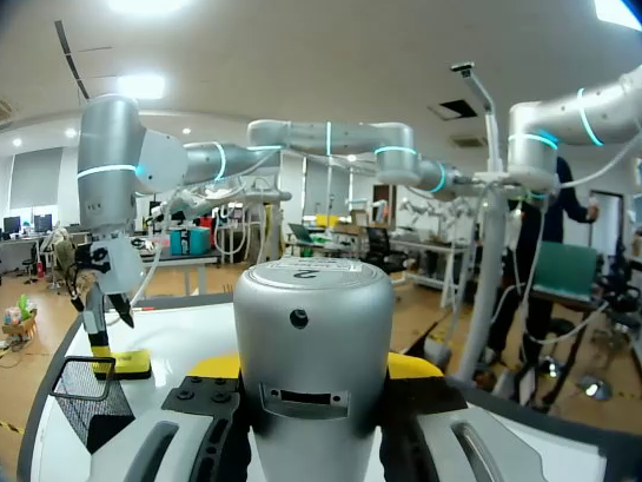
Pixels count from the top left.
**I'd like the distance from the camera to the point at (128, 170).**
about 25.9 centimeters

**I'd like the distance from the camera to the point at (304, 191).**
about 511.8 centimeters

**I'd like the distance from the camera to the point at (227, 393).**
about 6.8 centimeters

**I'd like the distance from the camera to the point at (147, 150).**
about 30.3 centimeters

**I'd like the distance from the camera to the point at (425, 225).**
about 359.3 centimeters

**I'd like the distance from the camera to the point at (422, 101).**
about 269.0 centimeters

